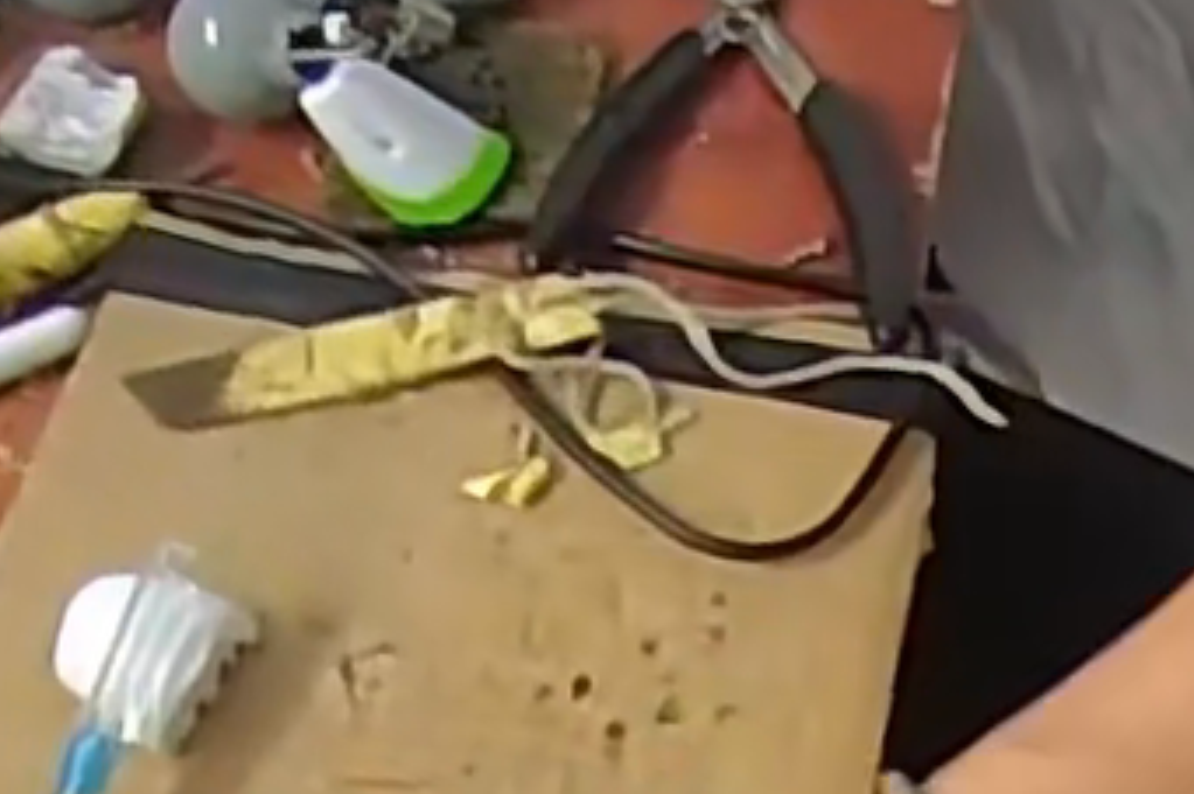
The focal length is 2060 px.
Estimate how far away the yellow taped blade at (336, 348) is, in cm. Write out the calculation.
Opposite edges: (142, 405), (601, 303)
Real size ≈ 10.3 cm
Size in pixels = sqrt((601 - 142)^2 + (405 - 303)^2) = 470 px
Distance from the camera = focal length * real size / size in pixels = 2060 * 10.3 / 470 = 45.1 cm
